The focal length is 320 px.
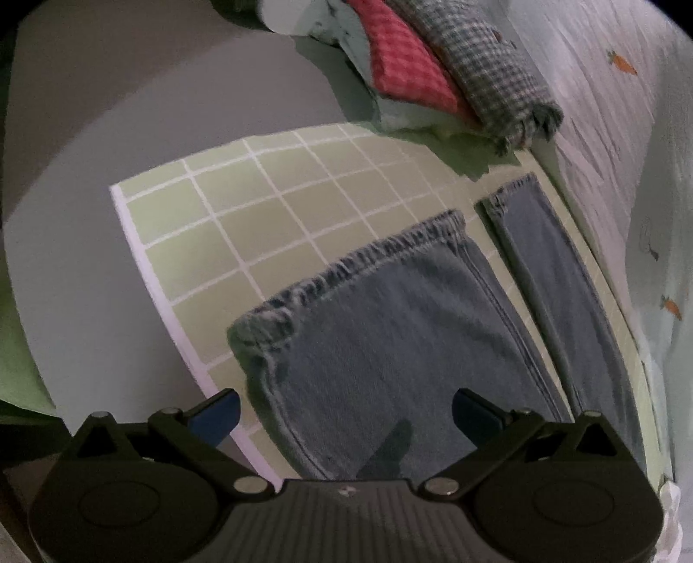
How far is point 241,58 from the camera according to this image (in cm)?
24.0

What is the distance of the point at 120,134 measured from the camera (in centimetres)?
16.6

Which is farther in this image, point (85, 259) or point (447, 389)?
point (447, 389)

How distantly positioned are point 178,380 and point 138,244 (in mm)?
83

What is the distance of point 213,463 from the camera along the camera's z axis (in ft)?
0.219

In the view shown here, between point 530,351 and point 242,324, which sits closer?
point 242,324

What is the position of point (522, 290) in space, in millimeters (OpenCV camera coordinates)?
(182, -25, 300)

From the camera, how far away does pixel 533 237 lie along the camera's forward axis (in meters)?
0.350

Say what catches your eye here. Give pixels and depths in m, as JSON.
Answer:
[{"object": "green checked mat", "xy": [260, 225], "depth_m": 0.193}]

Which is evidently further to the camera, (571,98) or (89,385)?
(571,98)

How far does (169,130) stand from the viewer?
7.27 inches

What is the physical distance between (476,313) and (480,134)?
0.722 ft

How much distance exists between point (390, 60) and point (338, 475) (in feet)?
1.064

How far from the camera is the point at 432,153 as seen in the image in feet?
1.002

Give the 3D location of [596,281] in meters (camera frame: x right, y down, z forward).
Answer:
(0.437, -0.059, 0.443)

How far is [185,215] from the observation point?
0.173m

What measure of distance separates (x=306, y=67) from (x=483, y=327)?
32.1cm

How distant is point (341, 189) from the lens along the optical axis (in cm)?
23.2
